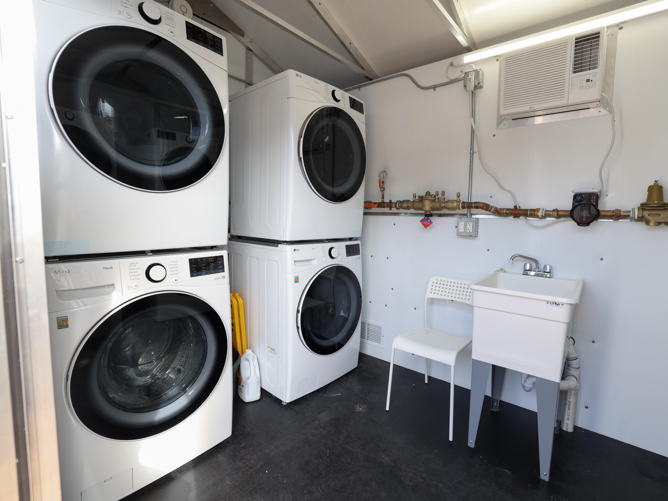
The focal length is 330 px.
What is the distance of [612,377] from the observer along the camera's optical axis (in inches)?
71.8

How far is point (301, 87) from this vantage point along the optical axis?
6.24 feet

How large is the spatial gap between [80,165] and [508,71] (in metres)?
2.20

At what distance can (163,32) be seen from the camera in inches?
52.6

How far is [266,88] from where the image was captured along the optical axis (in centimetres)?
199

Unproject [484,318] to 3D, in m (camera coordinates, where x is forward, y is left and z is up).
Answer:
(1.66, -0.74, -0.34)

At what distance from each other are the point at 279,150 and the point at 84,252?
1093 millimetres

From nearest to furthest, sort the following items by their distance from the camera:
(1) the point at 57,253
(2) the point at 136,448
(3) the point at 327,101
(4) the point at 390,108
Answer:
1. (1) the point at 57,253
2. (2) the point at 136,448
3. (3) the point at 327,101
4. (4) the point at 390,108

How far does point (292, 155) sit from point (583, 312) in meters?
1.87

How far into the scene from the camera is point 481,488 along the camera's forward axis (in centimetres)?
149

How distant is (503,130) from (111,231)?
7.11 feet

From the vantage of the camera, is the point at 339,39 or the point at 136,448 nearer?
the point at 136,448

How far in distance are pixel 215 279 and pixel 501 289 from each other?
4.44ft

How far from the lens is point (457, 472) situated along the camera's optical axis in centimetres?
158

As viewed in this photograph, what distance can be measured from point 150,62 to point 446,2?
64.1 inches

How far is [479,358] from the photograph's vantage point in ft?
5.59

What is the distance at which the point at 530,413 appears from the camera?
2.04 meters

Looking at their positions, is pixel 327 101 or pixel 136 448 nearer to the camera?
pixel 136 448

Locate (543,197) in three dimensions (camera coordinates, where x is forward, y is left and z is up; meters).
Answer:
(1.96, -1.23, 0.31)

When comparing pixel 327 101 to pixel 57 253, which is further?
pixel 327 101

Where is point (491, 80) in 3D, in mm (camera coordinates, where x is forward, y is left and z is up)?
(2090, -984, 1064)

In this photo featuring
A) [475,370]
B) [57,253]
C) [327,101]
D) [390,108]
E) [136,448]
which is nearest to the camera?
[57,253]

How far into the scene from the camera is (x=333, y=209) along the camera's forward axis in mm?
2174
